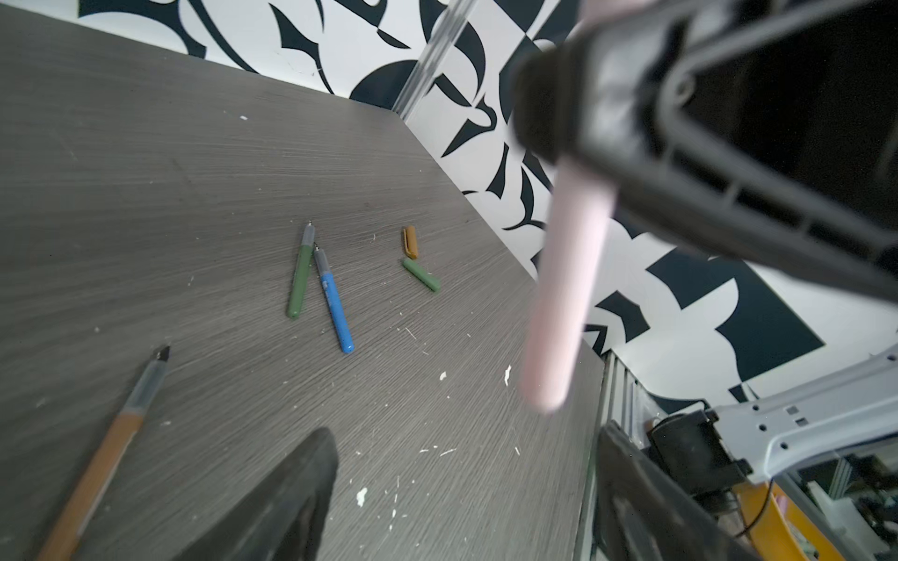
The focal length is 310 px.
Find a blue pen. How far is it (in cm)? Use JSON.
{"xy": [335, 310], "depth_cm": 30.3}
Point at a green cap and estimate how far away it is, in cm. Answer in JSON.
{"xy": [421, 276], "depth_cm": 42.9}
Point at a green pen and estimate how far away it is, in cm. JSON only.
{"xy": [301, 278], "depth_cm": 30.3}
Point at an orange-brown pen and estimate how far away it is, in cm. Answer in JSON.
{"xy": [115, 448], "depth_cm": 16.5}
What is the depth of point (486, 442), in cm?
33.8
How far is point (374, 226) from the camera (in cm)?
44.1
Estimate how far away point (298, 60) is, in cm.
54.1
